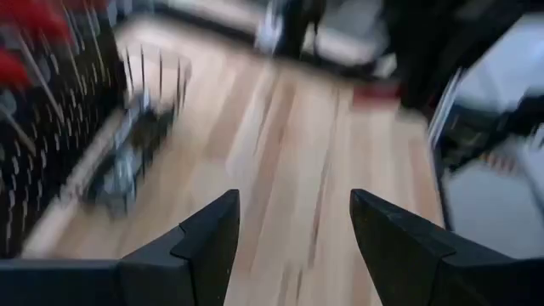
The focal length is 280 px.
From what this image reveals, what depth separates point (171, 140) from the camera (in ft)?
1.52

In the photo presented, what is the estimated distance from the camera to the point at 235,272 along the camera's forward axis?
0.37 meters

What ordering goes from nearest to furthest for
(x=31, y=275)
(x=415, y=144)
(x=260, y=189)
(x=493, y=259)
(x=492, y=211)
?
(x=31, y=275) < (x=493, y=259) < (x=260, y=189) < (x=415, y=144) < (x=492, y=211)

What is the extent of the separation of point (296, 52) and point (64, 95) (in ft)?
1.56

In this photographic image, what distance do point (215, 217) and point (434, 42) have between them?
0.20 m

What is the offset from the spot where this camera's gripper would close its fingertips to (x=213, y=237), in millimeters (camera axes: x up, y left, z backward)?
(-2, 26, 38)

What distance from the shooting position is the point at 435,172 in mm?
562

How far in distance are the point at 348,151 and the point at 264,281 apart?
0.29 metres

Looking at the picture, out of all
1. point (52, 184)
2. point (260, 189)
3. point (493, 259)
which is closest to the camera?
point (493, 259)

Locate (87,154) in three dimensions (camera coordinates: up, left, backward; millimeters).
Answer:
(2, 269, -394)

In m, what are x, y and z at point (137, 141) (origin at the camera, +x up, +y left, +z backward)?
(0.021, 0.203, -0.407)

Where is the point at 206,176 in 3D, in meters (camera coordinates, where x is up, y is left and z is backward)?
(-0.034, 0.108, -0.441)

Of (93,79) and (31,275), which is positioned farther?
(93,79)

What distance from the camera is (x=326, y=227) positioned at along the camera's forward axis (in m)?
0.44

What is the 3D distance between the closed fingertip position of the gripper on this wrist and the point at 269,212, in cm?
32.9

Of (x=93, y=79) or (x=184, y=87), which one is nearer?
(x=93, y=79)

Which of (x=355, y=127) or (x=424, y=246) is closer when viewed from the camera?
(x=424, y=246)

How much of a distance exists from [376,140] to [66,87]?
52.7 centimetres

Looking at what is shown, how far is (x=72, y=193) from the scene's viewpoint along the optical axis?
0.36m

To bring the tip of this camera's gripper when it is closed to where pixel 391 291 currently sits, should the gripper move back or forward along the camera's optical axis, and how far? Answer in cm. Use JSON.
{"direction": "back", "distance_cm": 3.1}

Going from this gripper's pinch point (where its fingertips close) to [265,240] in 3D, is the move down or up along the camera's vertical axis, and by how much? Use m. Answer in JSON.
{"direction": "down", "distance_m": 0.107}

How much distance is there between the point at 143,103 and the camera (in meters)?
0.45

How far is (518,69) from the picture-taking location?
270.2cm

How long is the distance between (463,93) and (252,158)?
2.013 feet

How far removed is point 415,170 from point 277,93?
1.061 feet

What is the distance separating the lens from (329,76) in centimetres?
66.6

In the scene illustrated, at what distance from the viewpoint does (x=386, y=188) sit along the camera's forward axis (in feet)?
1.67
